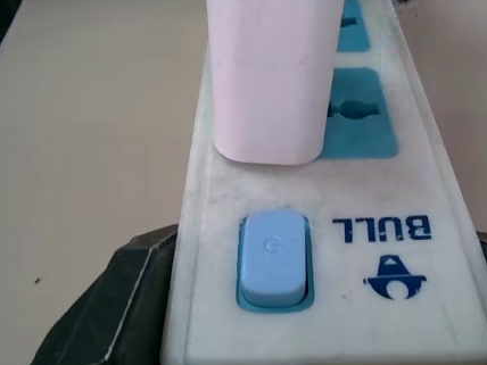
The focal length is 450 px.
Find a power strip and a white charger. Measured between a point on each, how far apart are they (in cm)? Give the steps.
Power strip: at (318, 267), depth ≈ 7.8 cm
White charger: at (271, 40), depth ≈ 7.2 cm
Offset across the image ≈ 3.8 cm
Depth offset = 7.8 − 7.2 = 0.6 cm
Straight-line distance = √(offset across the image² + depth offset²) = √(3.8² + 0.6²) = 3.8 cm
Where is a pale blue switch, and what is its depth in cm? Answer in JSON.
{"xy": [273, 257], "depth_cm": 7.6}
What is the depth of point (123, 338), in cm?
6.0
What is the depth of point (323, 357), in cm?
6.8
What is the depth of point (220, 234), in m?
0.08
